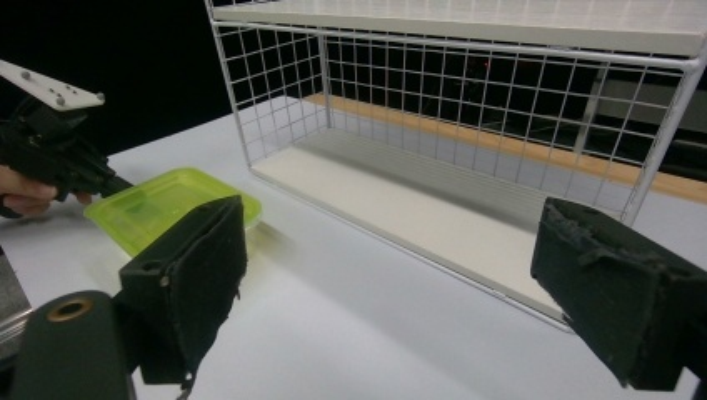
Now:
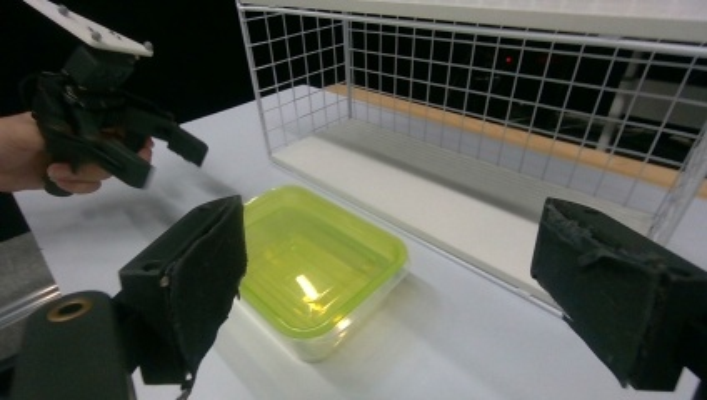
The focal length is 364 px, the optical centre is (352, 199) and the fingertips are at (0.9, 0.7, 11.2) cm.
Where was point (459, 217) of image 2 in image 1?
[436, 222]
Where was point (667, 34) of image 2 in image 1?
[620, 45]
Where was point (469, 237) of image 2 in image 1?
[446, 241]
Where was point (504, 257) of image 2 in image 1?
[479, 259]
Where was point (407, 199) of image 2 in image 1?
[385, 206]
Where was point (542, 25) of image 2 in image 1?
[506, 38]
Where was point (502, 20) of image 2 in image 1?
[469, 33]
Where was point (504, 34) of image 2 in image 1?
[472, 46]
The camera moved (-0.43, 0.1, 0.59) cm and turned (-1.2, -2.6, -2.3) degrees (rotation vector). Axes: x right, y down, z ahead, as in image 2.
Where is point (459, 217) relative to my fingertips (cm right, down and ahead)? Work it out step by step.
Match in image 1: (436, 222)
Lens distortion: small
Corrected for the turn = (436, 222) rotated by (1.2, 2.6, 2.3) degrees = (453, 218)
Parallax in x = 453 - 459 = -6 px, too small to triangulate
Estimated depth ≈ 34.6 cm
Right of the camera = (x - centre x) × depth / focal length = (459 - 352) × 34.6 / 364 = 10.2 cm
Down from the camera = (y - centre y) × depth / focal length = (217 - 199) × 34.6 / 364 = 1.7 cm
From the fingertips = (right, down, depth) - fingertips = (10.2, 1.7, 34.6) - (0.9, 0.7, 11.2) = (9.3, 1.0, 23.4) cm
Between the fingers? no
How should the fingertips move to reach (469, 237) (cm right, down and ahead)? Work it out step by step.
Match in image 1: (446, 241)
Lens distortion: small
Corrected for the turn = (446, 241) rotated by (1.2, 2.6, 2.3) degrees = (462, 238)
Parallax in x = 462 - 469 = -7 px, too small to triangulate
Estimated depth ≈ 32.3 cm
Right of the camera = (x - centre x) × depth / focal length = (469 - 352) × 32.3 / 364 = 10.4 cm
Down from the camera = (y - centre y) × depth / focal length = (237 - 199) × 32.3 / 364 = 3.4 cm
From the fingertips = (right, down, depth) - fingertips = (10.4, 3.4, 32.3) - (0.9, 0.7, 11.2) = (9.5, 2.7, 21.1) cm
Between the fingers? no
